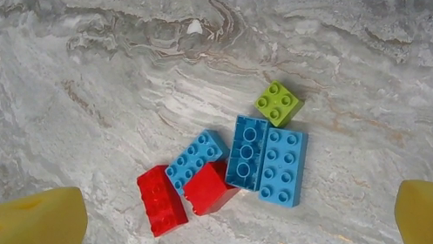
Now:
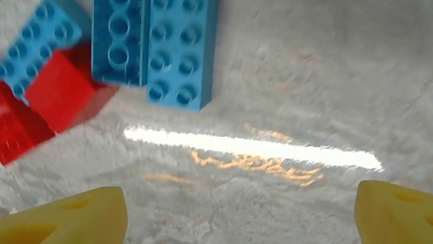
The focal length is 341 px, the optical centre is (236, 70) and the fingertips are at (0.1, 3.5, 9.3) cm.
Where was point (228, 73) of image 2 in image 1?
[309, 189]
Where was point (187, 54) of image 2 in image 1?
[287, 170]
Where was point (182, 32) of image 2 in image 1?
[285, 156]
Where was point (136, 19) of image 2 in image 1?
[257, 150]
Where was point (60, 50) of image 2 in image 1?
[209, 162]
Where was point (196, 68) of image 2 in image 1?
[291, 179]
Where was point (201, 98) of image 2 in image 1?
[293, 200]
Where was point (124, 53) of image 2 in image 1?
[246, 169]
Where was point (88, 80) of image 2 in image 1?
[223, 182]
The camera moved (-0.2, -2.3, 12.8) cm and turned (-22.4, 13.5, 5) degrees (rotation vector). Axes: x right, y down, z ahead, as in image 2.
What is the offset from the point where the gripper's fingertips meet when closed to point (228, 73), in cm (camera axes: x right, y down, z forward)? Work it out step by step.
Same point in image 1: (309, 189)
Lens distortion: small
Without the rotation = (309, 189) rotated by (22.4, -13.5, -5) degrees = (229, 47)
Parallax in y = 47 - 73 = -26 px
Pixels from centre = 47 - 70 = -23 px
Depth = (focal length * move down - pixels from centre * move ahead) / parallax = (341 * (-2.3) - (-23) * 12.8) / (-26) = (-784.3 - (-294.4)) / (-26) = -489.9 / (-26) = 18.8 cm
Right of the camera = (x - centre x) * depth / focal length = (228 - 236) * 18.8 / 341 = -0.4 cm
Down from the camera = (y - centre y) * depth / focal length = (73 - 70) * 18.8 / 341 = 0.2 cm
From the fingertips = (right, down, depth) - fingertips = (-0.4, 0.2, 18.8) - (0.1, 3.5, 9.3) = (-0.5, -3.3, 9.5) cm
Between the fingers? no
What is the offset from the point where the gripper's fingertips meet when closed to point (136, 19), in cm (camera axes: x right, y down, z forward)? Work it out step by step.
Same point in image 1: (257, 150)
Lens distortion: small
Without the rotation = (257, 150) rotated by (22.4, -13.5, -5) degrees = (176, 16)
Parallax in x = 176 - 136 = 40 px
Pixels from centre = 176 - 236 = -60 px
Depth = (focal length * move right - pixels from centre * move ahead) / parallax = (341 * (-0.2) - (-60) * 12.8) / 40 = (-68.2 - (-768)) / 40 = 699.8 / 40 = 17.5 cm
Right of the camera = (x - centre x) * depth / focal length = (136 - 236) * 17.5 / 341 = -5.1 cm
Down from the camera = (y - centre y) * depth / focal length = (19 - 70) * 17.5 / 341 = -2.6 cm
From the fingertips = (right, down, depth) - fingertips = (-5.1, -2.6, 17.5) - (0.1, 3.5, 9.3) = (-5.2, -6.1, 8.2) cm
Between the fingers? no
